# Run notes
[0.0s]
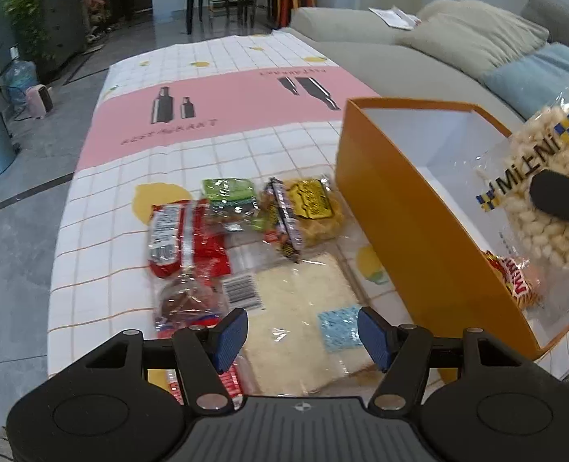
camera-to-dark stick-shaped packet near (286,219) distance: 0.267m
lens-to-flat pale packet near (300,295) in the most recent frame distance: 0.237m
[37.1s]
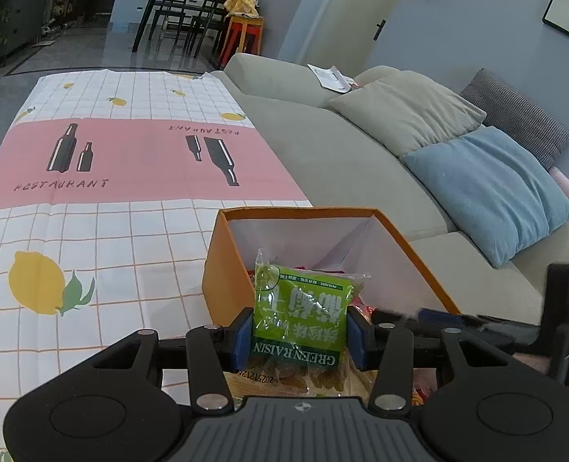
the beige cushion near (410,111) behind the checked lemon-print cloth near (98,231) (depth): 0.569m
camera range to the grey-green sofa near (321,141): 0.774m
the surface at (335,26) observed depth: 2.170m
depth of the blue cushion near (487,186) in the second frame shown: 0.652m
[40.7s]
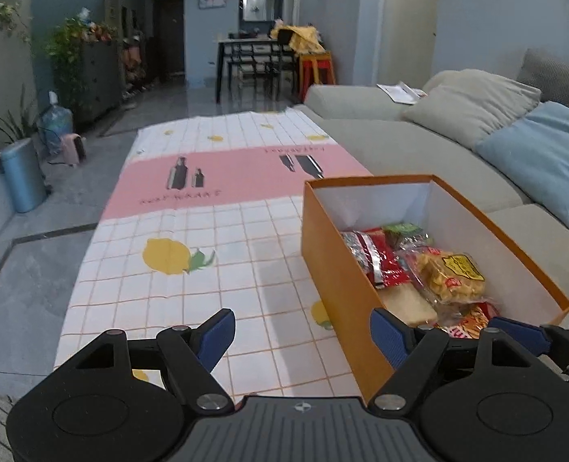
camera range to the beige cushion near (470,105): 0.856m
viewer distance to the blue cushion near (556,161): 0.526m
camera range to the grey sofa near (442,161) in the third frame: 0.747m
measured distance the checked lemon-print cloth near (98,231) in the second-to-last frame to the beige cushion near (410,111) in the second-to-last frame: 0.953m
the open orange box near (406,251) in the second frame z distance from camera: 0.335m
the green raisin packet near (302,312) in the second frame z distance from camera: 0.134m
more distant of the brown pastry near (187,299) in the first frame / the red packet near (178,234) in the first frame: The red packet
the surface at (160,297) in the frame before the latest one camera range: 0.301m
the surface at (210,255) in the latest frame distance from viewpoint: 0.426m
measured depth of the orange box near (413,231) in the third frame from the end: 0.229m
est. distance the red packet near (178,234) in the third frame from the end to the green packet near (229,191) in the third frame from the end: 0.066m
